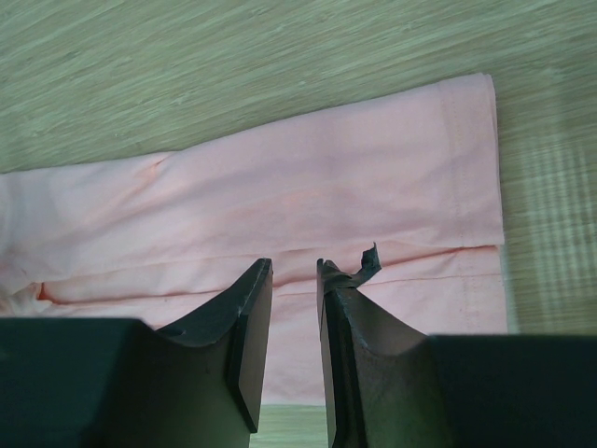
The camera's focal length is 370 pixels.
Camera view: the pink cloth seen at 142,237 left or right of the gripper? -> Left
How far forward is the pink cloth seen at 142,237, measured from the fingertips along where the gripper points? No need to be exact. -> 11 cm
